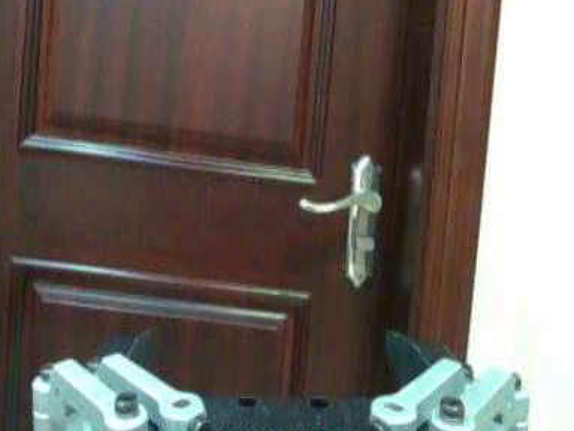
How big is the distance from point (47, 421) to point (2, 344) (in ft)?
2.084

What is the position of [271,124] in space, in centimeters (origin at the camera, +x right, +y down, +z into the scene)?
(-2.4, -10.1, 71.9)

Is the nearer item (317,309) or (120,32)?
(120,32)

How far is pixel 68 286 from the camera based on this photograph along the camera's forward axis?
2.292 ft

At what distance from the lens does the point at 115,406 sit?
5.61 inches

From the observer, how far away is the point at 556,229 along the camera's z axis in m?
0.685

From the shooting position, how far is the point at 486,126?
632mm

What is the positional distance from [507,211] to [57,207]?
0.627 metres

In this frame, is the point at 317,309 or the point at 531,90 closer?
the point at 531,90

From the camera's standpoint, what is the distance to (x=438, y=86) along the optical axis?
64.1 centimetres

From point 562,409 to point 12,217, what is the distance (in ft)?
2.608

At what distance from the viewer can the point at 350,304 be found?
0.752 meters

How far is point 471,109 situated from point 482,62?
4.7 centimetres

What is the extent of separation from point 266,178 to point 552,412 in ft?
1.498

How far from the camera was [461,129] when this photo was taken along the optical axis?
0.634 metres

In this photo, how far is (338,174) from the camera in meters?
0.736

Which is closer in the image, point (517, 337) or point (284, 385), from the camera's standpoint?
point (517, 337)

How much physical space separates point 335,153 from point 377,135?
0.217ft

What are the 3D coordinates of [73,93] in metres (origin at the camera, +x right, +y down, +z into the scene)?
(-0.309, -0.133, 0.680)

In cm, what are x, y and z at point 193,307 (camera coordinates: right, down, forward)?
(-13.9, 10.2, 72.4)

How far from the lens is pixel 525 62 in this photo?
663 millimetres
